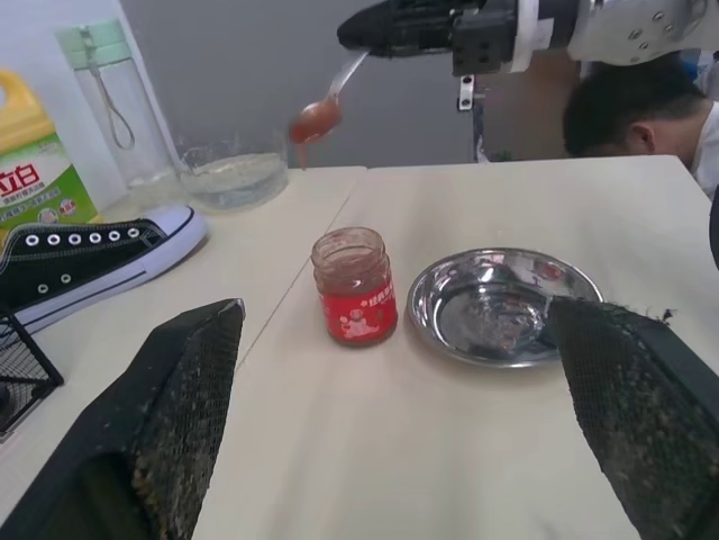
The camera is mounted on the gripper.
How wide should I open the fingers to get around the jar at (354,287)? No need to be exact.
About 5 centimeters.
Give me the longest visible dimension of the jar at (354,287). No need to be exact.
About 9 centimeters.
